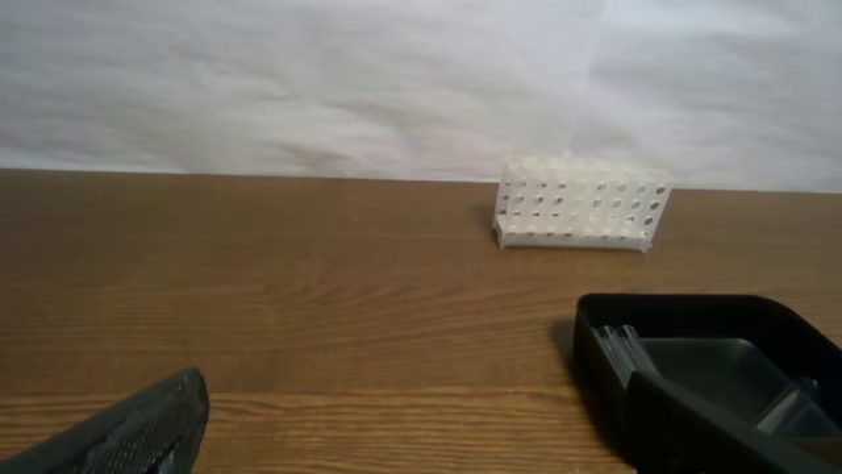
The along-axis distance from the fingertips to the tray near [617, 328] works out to 221 mm.
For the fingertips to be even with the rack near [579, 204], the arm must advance 371 mm.
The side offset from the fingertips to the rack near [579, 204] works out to 174 mm right.
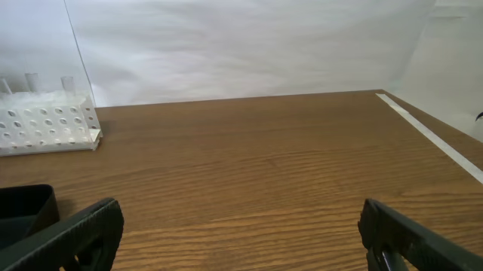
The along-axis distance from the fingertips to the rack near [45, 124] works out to 258 mm.
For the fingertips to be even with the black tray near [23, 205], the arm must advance 118 mm.
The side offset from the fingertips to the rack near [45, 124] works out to 340 mm left.
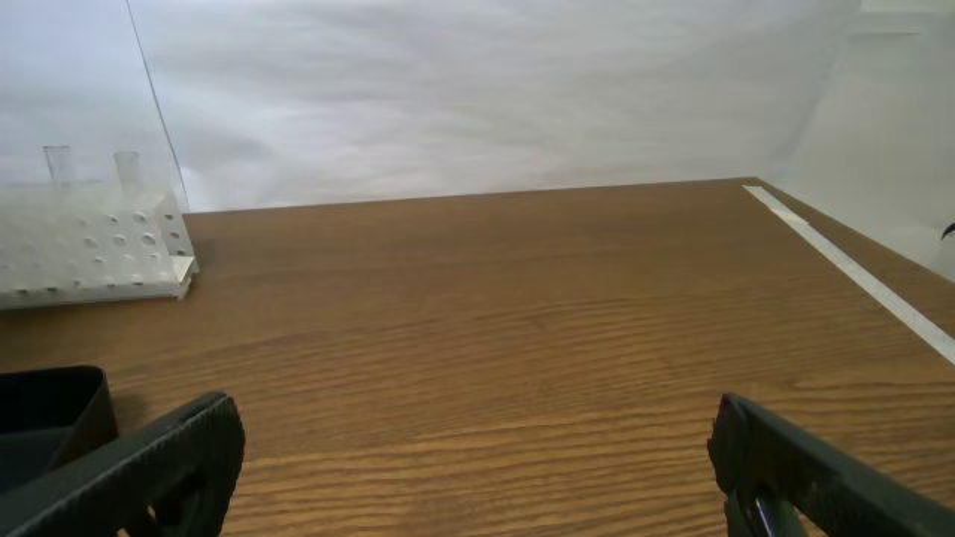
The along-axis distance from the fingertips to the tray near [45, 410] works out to 116 mm.
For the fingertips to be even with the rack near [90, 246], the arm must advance 257 mm.
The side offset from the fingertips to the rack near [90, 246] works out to 339 mm left.
